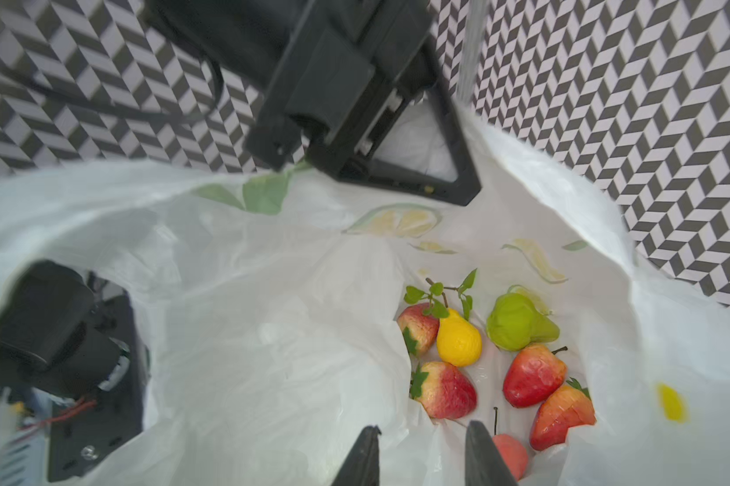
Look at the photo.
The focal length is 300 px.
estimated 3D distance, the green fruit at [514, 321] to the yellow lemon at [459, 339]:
2.7 in
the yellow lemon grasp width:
2.3 in
